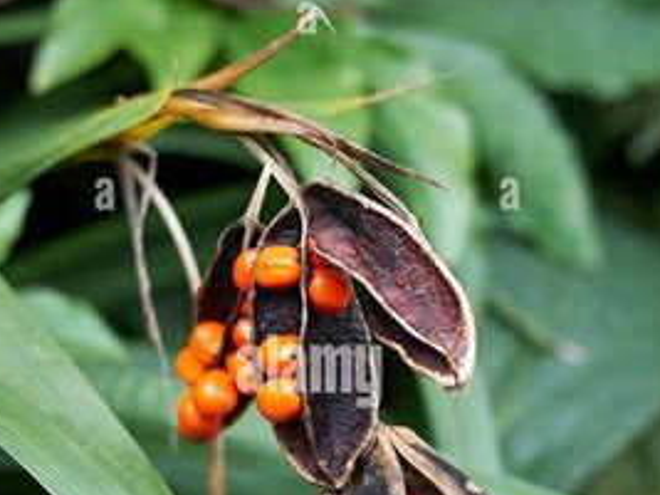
From end to end, how long is the dried brown seed pod seen at column 320, row 367 (millimetres)? A rough figure will do. Number only.
=> 45
Can you tell how far the dried brown seed pod seen at column 320, row 367 is from the camera (millimetres)? A rough figure will do. Number only.
=> 405
